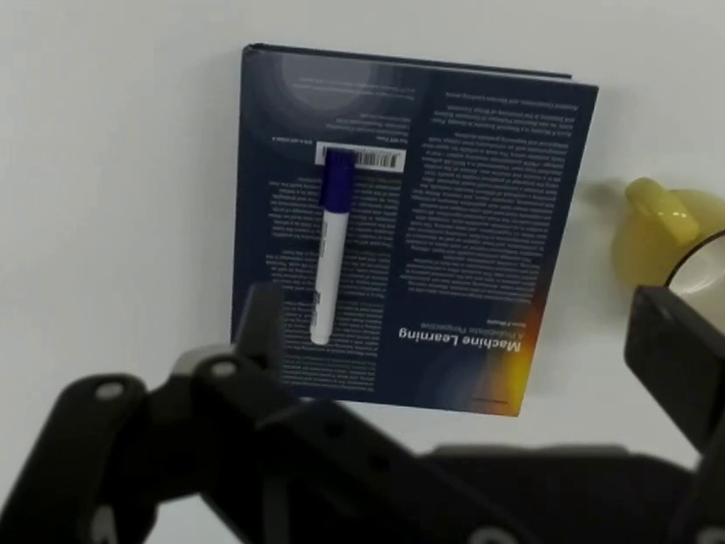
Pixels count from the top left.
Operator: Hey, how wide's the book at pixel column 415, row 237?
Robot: About 21.0 cm, judging by the image.
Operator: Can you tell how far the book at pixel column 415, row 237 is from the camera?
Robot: It's about 41.4 cm away.
